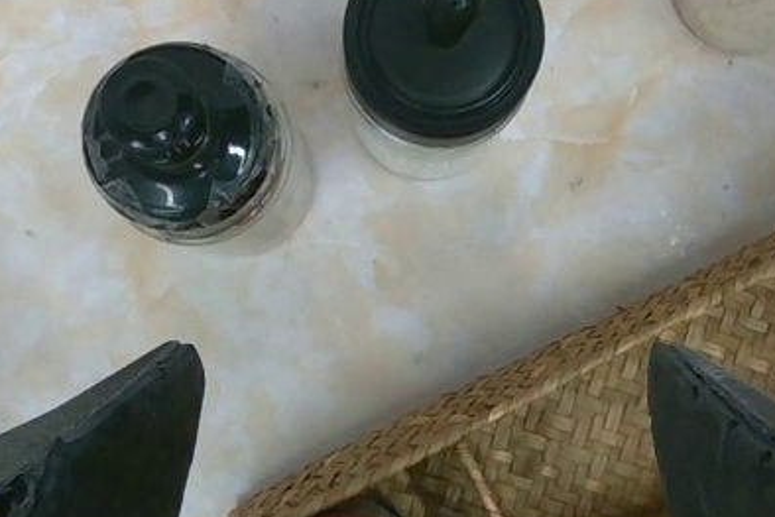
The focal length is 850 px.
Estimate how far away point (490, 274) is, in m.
0.366
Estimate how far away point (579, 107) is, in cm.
37.0
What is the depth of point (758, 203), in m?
0.372
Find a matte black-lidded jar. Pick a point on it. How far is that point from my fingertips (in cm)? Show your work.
Where the fingertips would meet: pixel (421, 366), depth ≈ 14.9 cm
Matte black-lidded jar: pixel (445, 24), depth ≈ 23.1 cm
Forward = object depth - fingertip depth = 23.1 - 14.9 = 8.2 cm
Right of the fingertips ≈ 0.7 cm
Down from the fingertips ≈ -8.2 cm
Distance = sqrt(forward^2 + right^2 + down^2) = sqrt(8.2^2 + 0.7^2 + (-8.2)^2) = 11.6 cm
